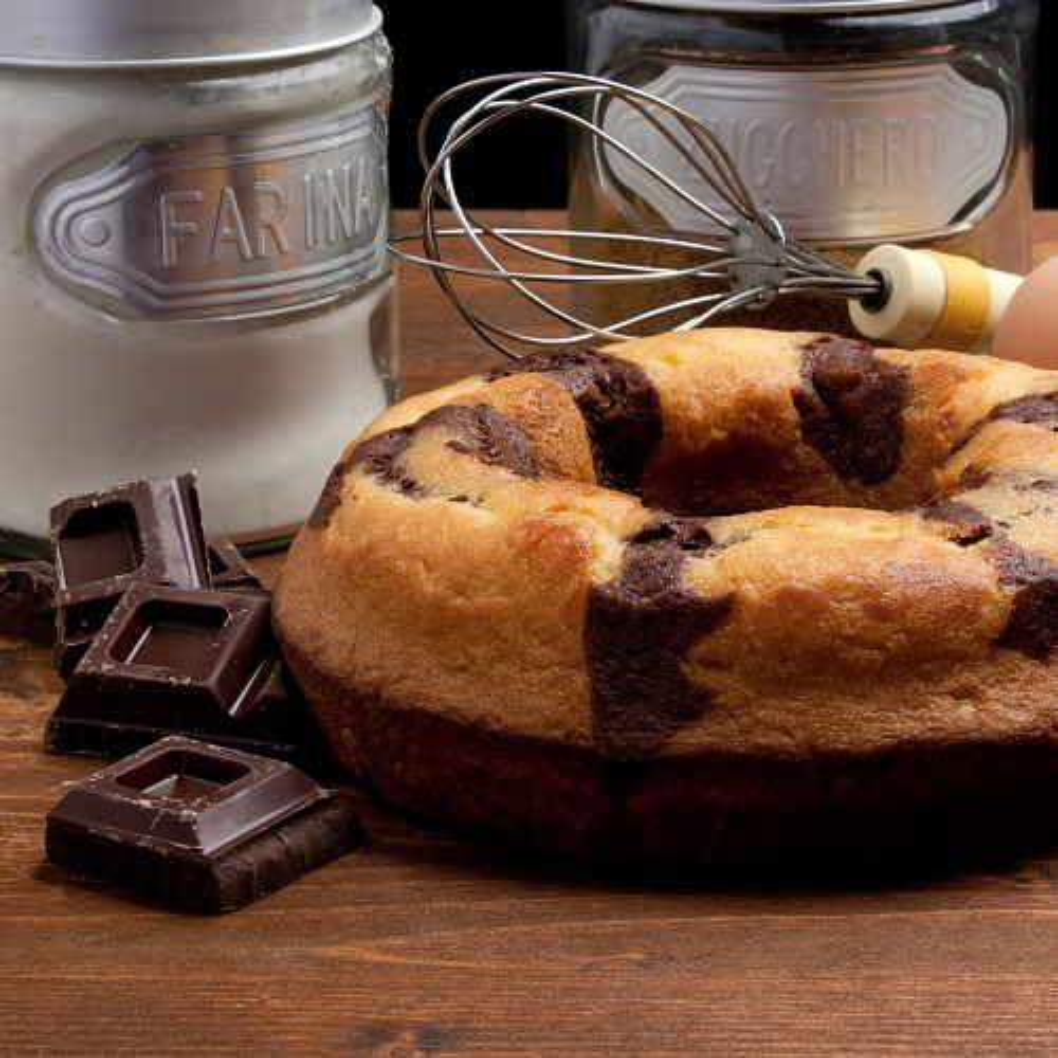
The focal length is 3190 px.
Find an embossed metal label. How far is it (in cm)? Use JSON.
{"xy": [828, 144], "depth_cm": 85.2}
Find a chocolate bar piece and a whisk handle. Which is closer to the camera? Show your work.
Chocolate bar piece: at (202, 826), depth ≈ 65.1 cm
Whisk handle: at (932, 299), depth ≈ 84.0 cm
Comparison: 65.1 < 84.0
Answer: chocolate bar piece
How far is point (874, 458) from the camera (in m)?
0.76
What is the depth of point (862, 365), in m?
0.76
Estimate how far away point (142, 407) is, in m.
0.80
